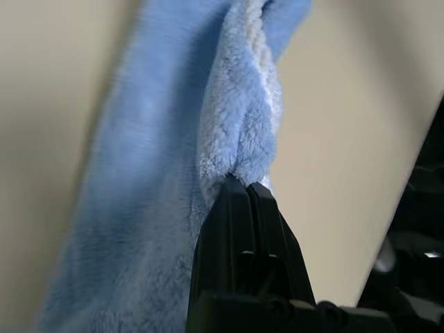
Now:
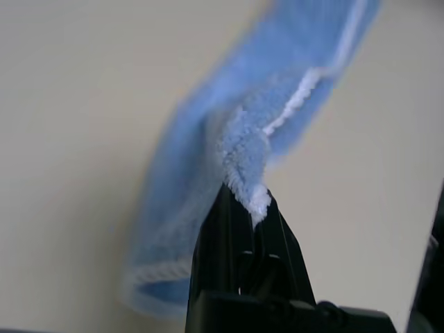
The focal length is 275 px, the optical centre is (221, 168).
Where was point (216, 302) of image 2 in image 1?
on the gripper
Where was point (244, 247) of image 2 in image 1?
on the gripper
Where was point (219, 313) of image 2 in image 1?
on the gripper
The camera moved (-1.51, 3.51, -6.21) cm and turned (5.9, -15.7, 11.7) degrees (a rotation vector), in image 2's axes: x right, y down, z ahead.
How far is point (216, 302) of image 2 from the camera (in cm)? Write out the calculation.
Same point in image 1: it moves with the camera, so can't triangulate
Depth ≈ 5.7 cm
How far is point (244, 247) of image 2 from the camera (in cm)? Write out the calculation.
Same point in image 1: it moves with the camera, so can't triangulate
Depth ≈ 8.0 cm
